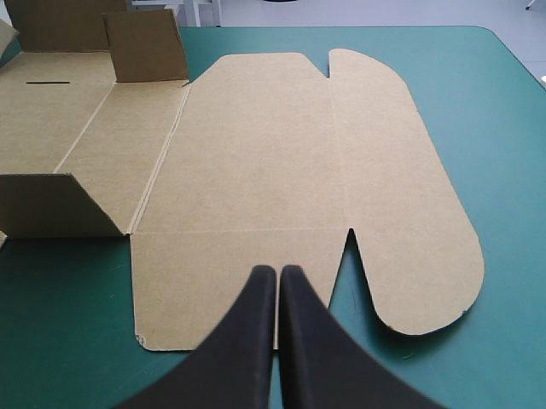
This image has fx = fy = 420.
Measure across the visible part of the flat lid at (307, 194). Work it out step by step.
Physical size ~ 28.1 cm
Opposite edges: (147, 205), (451, 186)
Apparent size = sqrt((451 - 147)**2 + (205 - 186)**2) = 305 px
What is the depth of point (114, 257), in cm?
33.5
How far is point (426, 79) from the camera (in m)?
0.56
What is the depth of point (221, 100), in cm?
52.6
